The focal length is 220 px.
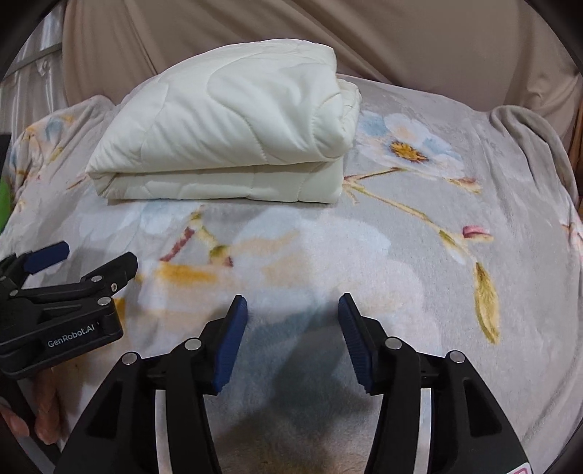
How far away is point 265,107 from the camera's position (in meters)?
0.118

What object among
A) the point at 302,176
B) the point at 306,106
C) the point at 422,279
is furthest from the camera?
the point at 302,176

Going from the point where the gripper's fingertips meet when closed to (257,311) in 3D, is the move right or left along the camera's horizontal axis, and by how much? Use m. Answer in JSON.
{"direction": "left", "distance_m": 0.021}

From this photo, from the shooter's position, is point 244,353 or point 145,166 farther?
point 145,166

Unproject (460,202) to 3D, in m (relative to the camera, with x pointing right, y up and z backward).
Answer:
(0.181, 0.048, -0.189)

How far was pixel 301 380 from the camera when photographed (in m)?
0.100

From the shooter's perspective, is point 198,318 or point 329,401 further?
point 198,318

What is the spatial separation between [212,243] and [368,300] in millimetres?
112

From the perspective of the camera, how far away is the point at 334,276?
0.139 meters

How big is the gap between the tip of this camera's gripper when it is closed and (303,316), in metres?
0.009

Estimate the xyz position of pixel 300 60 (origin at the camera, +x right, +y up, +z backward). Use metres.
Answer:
(0.006, 0.143, -0.130)

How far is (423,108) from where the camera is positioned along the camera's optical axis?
12.61 inches

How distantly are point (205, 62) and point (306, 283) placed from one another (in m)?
0.208

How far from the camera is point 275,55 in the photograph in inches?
5.31

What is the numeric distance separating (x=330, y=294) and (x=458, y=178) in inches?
9.01

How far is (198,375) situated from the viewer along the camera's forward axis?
65 mm

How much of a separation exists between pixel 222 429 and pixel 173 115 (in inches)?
7.74

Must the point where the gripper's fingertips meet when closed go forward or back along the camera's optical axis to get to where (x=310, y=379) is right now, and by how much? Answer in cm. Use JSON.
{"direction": "back", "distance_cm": 2.9}

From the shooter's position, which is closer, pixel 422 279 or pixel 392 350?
pixel 392 350

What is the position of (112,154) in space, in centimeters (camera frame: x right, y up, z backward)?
(-15.6, 8.1, -13.8)

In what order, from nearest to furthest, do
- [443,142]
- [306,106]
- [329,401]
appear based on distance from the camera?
[329,401]
[306,106]
[443,142]

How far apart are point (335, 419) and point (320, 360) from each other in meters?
0.034

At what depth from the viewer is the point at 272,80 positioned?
12.0 centimetres

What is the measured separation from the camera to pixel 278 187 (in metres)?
0.167

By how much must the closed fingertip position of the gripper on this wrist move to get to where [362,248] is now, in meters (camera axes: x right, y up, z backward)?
(0.049, 0.035, -0.024)

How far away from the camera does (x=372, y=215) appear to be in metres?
0.174

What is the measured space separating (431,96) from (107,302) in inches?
24.40
